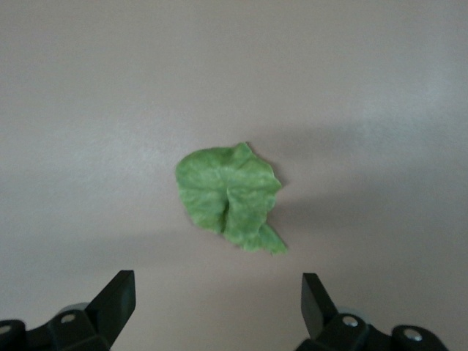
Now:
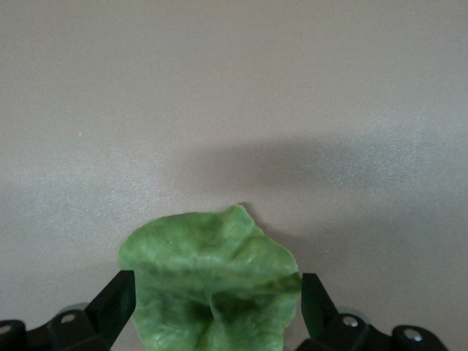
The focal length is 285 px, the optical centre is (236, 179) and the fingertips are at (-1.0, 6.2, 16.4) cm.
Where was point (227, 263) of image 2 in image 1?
[236, 171]
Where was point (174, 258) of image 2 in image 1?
[208, 169]
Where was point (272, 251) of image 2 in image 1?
[260, 165]
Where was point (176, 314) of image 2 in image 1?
[209, 201]
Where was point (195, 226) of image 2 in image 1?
[219, 153]
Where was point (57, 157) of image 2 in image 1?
[140, 115]
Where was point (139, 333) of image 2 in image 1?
[188, 212]
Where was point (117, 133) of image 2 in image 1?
[174, 102]
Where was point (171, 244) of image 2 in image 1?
[206, 162]
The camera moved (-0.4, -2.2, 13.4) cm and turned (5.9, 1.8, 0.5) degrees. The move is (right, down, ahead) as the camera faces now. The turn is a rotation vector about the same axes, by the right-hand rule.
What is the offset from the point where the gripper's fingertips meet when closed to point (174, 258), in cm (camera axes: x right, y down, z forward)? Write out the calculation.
In image 1: (208, 169)
Lens distortion: small
Without the rotation = (208, 169) rotated by (-5.9, -1.8, -0.5) degrees = (199, 199)
Disparity in y = 199 − 258 = -59 px
Pixels from centre = 199 − 179 = 20 px
Depth = (focal length × move down − pixels from centre × move ahead) / disparity = (285 × (-2.2) − 20 × 13.4) / (-59) = (-627 − 268) / (-59) = -895 / (-59) = 15.2 cm
Right of the camera = (x − centre x) × depth / focal length = (174 − 236) × 15.2 / 285 = -3.3 cm
Down from the camera = (y − centre y) × depth / focal length = (258 − 179) × 15.2 / 285 = 4.2 cm
Offset = (right, down, depth) − fingertips = (-3.3, 4.2, 15.2) − (-1.0, 6.2, 16.4) = (-2.3, -2.0, -1.2) cm
Between the fingers? no
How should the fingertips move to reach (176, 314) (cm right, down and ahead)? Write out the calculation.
In image 1: (209, 201)
Lens distortion: small
Without the rotation = (209, 201) rotated by (-5.9, -1.8, -0.5) degrees = (200, 231)
Disparity in y = 231 − 314 = -83 px
Pixels from centre = 231 − 179 = 52 px
Depth = (focal length × move down − pixels from centre × move ahead) / disparity = (285 × (-2.2) − 52 × 13.4) / (-83) = (-627 − 696.8) / (-83) = -1323.8 / (-83) = 15.9 cm
Right of the camera = (x − centre x) × depth / focal length = (176 − 236) × 15.9 / 285 = -3.3 cm
Down from the camera = (y − centre y) × depth / focal length = (314 − 179) × 15.9 / 285 = 7.5 cm
Offset = (right, down, depth) − fingertips = (-3.3, 7.5, 15.9) − (-1.0, 6.2, 16.4) = (-2.3, 1.3, -0.5) cm
Between the fingers? maybe
